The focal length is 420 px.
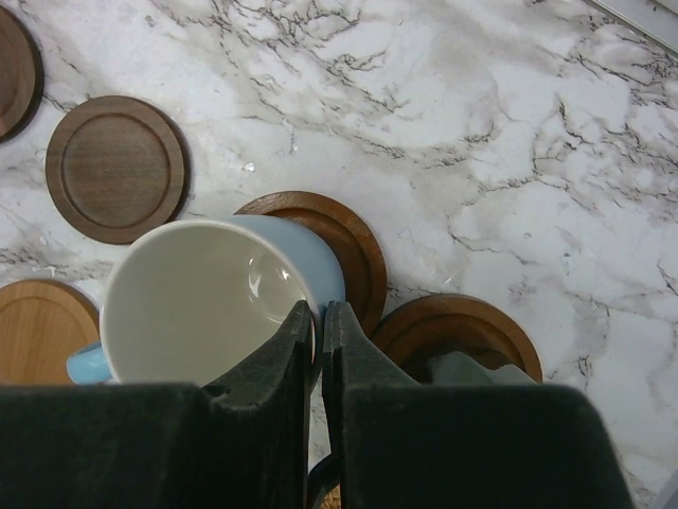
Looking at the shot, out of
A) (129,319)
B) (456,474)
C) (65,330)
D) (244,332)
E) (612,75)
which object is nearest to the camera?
(456,474)

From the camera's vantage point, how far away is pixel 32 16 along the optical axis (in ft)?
0.83

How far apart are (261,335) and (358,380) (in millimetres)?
142

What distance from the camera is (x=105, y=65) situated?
0.832 ft

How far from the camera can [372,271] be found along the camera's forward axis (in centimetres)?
24.4

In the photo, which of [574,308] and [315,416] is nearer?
[315,416]

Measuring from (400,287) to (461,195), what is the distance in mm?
66

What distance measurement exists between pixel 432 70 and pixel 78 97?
21.7cm

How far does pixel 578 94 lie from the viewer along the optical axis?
0.792ft

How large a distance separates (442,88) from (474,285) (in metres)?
0.12

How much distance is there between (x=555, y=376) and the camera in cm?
25.5

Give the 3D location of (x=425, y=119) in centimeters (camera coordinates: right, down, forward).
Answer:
(5.0, -8.1, 24.7)

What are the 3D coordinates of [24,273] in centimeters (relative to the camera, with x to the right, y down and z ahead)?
(-20.5, 1.1, 26.7)

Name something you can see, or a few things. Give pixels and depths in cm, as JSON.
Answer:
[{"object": "bare dark coaster", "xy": [114, 169], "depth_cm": 25.2}, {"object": "blue cup", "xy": [202, 292], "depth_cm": 18.7}]

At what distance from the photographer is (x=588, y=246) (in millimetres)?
248

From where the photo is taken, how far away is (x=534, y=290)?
0.25 m

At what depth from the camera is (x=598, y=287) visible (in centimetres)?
24.9
